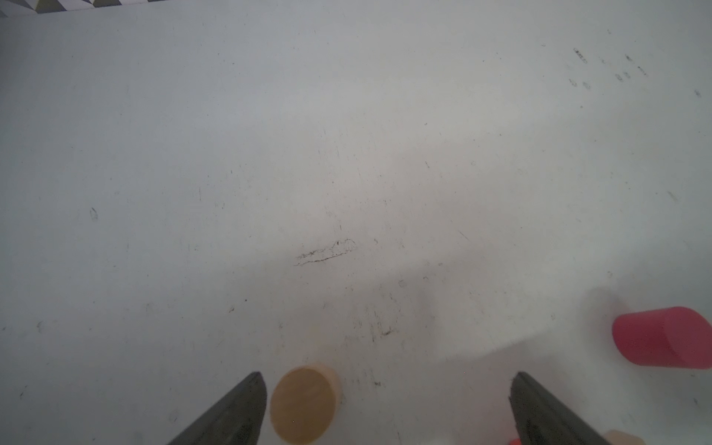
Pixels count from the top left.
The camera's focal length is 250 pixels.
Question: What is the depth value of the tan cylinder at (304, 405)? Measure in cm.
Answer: Around 11.2 cm.

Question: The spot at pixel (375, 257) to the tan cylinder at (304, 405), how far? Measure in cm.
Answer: roughly 8.7 cm

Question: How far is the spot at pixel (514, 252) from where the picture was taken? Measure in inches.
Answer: That's 6.9 in.

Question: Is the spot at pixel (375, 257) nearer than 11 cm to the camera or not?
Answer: no

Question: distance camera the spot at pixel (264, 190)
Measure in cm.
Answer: That's 18.0 cm.

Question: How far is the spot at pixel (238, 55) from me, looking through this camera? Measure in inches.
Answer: I'd estimate 9.0 in.

